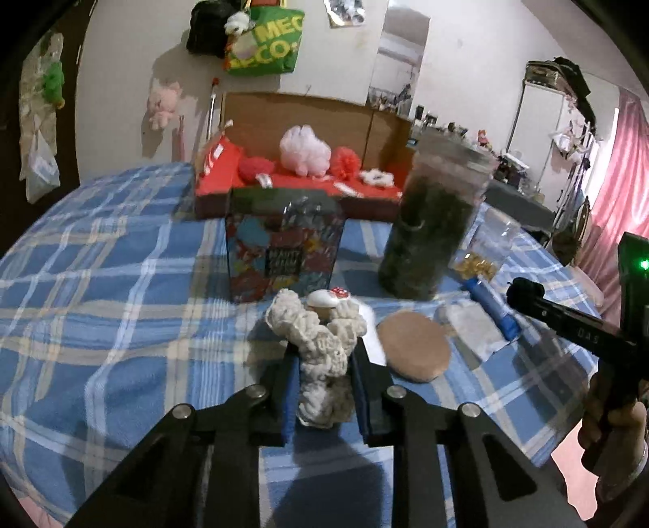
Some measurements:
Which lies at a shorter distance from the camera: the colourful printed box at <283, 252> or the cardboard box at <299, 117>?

the colourful printed box

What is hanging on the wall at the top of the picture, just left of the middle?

It is a green bag with yellow lettering.

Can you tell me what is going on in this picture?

A black gripper holds a cream, chunky knitted item above a table with a checked cloth, where a box, a jar and other small things are set out, while a second gripper is visible at the right.

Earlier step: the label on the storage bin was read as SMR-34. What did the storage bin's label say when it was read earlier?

The storage bin's label said SMR-34.

